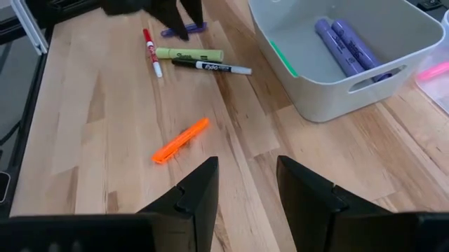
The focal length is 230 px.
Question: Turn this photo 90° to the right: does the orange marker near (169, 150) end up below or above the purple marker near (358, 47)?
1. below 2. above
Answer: 2

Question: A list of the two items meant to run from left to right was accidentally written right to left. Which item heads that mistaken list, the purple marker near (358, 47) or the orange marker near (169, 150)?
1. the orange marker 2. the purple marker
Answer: 2

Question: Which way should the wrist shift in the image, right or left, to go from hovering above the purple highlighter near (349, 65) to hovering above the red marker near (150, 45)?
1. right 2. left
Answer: 2

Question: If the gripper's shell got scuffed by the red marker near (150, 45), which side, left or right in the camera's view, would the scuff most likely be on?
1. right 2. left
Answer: 2

